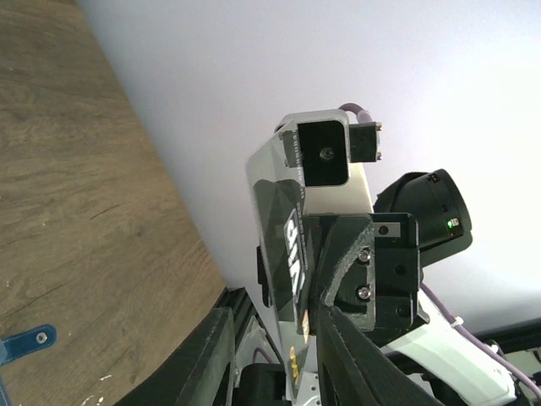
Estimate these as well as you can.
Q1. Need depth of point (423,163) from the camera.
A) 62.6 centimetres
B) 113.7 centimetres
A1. A) 62.6 centimetres

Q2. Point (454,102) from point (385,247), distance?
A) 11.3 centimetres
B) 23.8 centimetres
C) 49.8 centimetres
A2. C) 49.8 centimetres

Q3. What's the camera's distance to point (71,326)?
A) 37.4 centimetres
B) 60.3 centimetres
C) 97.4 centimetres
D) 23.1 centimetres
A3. A) 37.4 centimetres

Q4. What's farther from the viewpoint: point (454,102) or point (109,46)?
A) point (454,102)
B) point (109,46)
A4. B) point (109,46)

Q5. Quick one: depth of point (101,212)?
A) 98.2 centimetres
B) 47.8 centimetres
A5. B) 47.8 centimetres

